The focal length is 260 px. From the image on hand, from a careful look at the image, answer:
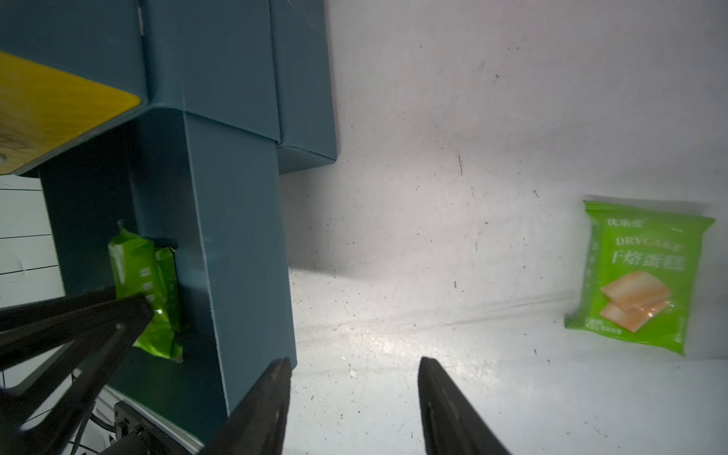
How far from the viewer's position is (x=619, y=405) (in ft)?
0.53

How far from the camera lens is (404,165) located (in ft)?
0.69

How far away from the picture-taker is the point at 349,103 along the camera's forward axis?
22.6 centimetres

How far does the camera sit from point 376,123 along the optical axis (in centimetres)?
21.7

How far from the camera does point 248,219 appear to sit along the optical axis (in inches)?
5.21

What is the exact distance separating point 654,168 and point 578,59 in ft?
0.24

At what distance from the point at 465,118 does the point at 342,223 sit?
12.8 centimetres

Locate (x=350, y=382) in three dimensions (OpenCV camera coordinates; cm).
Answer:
(-0.6, 13.9, 24.6)

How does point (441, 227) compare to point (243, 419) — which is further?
point (441, 227)

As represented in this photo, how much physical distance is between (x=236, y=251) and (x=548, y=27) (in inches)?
8.98

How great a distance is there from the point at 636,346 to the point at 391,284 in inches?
6.20

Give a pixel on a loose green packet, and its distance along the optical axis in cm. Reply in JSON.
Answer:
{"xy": [638, 276], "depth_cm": 14.4}

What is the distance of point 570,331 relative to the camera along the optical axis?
170 millimetres

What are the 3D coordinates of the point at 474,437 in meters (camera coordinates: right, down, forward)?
(0.028, 0.046, 0.060)

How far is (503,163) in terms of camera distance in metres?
0.18

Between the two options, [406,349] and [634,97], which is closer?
[634,97]

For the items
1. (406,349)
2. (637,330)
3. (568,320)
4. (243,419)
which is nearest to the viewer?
(243,419)

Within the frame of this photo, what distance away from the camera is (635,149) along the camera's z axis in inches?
5.92
